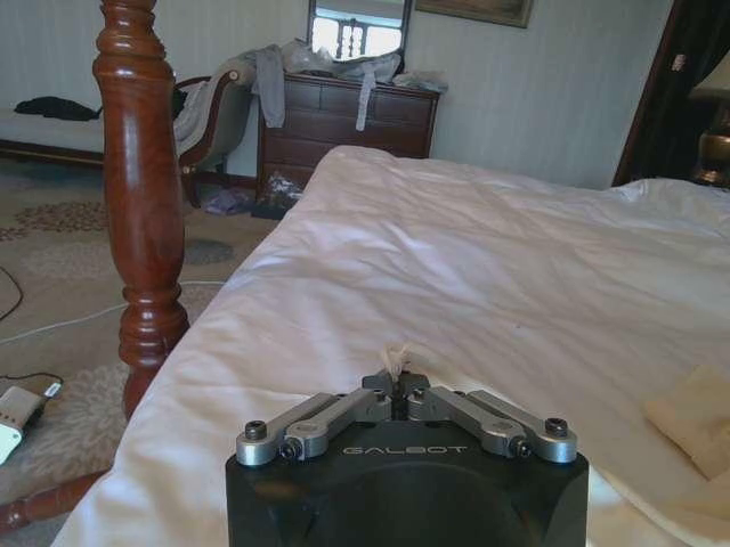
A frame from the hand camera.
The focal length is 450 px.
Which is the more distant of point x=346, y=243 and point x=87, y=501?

Point x=346, y=243.

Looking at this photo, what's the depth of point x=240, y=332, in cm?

39.7 cm.

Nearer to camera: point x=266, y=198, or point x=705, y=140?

Point x=705, y=140.

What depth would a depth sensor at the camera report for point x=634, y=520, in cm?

24.5 cm.

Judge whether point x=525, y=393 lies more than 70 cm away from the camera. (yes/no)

No.

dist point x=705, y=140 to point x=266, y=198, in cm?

250.2 cm.

